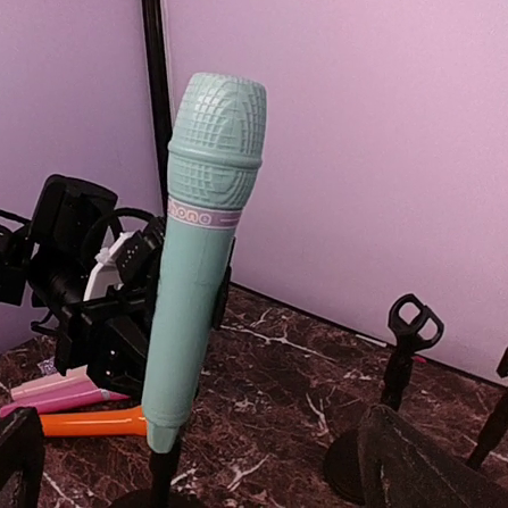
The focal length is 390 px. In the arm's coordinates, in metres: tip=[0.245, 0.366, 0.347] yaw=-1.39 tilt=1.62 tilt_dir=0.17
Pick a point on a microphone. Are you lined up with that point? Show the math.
Microphone: at (216, 144)
Where the gripper would land if it went straight down: below the image
Error right in the image ≈ 0.010 m
Error up in the image ≈ 0.097 m
Image right, in the arm's axes = (cos(yaw), sin(yaw)) = (cos(-1.39), sin(-1.39)) = (0.180, -0.984)
Image up, in the arm's axes = (-sin(yaw), cos(yaw)) = (0.984, 0.180)
Move = error right · image right + error up · image up = 0.010 · (0.180, -0.984) + 0.097 · (0.984, 0.180) = (0.097, 0.008) m
Goal = tip + move = (0.245, 0.366) + (0.097, 0.008) = (0.342, 0.374) m
Length of the move = √(0.097² + 0.008²) = 0.097 m
Lined up (within 0.02 m)? 0.097 ≥ 0.02, so no
